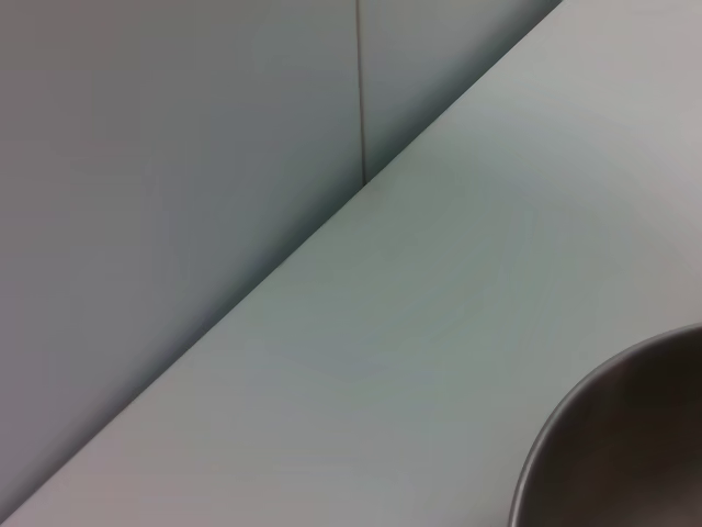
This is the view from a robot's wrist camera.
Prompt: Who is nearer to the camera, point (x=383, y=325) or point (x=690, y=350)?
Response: point (x=690, y=350)

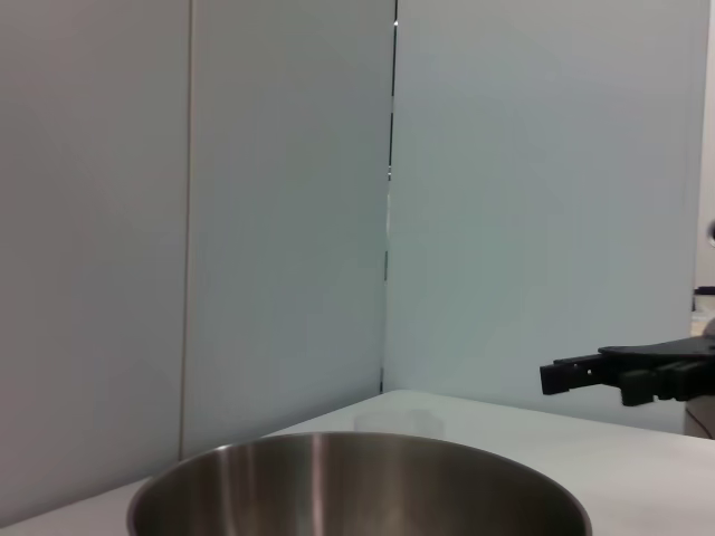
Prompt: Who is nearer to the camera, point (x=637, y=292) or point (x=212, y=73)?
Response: point (x=212, y=73)

